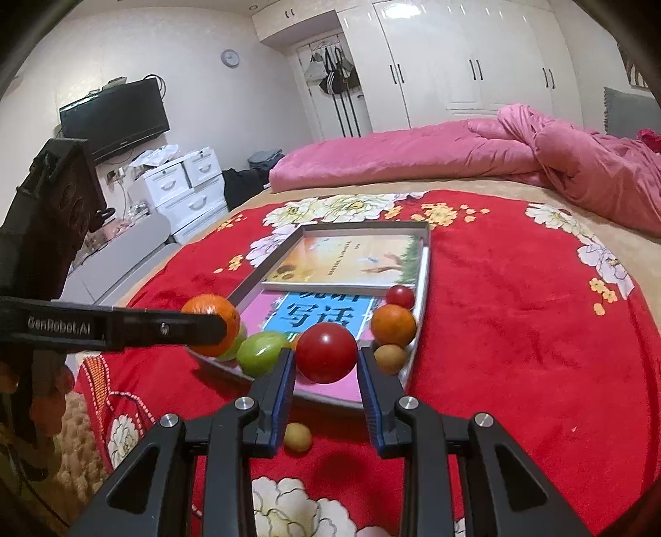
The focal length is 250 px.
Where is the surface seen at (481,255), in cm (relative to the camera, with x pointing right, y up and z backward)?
(20.1, 4.4, -28.6)

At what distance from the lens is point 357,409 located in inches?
5.97

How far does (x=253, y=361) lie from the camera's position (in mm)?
204

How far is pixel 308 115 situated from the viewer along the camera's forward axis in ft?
9.529

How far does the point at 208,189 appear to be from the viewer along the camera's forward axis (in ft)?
4.702

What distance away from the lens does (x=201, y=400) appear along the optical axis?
8.60 inches

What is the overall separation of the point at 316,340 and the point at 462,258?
0.868 feet

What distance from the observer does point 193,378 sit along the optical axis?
0.789 ft

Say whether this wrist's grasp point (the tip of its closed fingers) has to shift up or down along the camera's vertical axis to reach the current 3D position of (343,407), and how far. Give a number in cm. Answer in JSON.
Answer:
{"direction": "down", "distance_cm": 4.3}

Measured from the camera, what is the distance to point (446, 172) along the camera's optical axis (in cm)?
60.4

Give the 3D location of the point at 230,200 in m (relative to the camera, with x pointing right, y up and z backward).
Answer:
(-0.668, 0.612, -1.577)

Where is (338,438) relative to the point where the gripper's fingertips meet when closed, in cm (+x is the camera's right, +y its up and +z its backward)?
(0.7, -7.7, -4.0)

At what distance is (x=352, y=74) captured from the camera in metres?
2.300

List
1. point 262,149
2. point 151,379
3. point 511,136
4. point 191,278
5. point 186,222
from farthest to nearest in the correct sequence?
point 262,149 → point 186,222 → point 511,136 → point 191,278 → point 151,379

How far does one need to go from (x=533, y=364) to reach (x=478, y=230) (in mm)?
236

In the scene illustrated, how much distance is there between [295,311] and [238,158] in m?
2.294

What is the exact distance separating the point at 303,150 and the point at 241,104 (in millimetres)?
1817

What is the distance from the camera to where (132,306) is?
422 mm

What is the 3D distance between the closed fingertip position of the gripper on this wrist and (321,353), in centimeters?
2.3

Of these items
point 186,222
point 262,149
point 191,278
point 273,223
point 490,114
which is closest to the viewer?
point 191,278

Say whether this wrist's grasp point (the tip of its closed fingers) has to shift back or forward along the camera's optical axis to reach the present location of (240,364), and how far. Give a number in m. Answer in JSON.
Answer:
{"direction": "forward", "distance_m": 0.082}

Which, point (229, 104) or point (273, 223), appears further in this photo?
point (229, 104)

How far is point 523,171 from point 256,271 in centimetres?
74.8

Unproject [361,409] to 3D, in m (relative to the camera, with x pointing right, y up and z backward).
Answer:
(0.022, -0.078, -0.151)

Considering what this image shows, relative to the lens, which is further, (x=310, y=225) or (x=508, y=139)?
(x=508, y=139)

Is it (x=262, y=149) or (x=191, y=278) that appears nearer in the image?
(x=191, y=278)

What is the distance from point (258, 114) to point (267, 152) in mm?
535
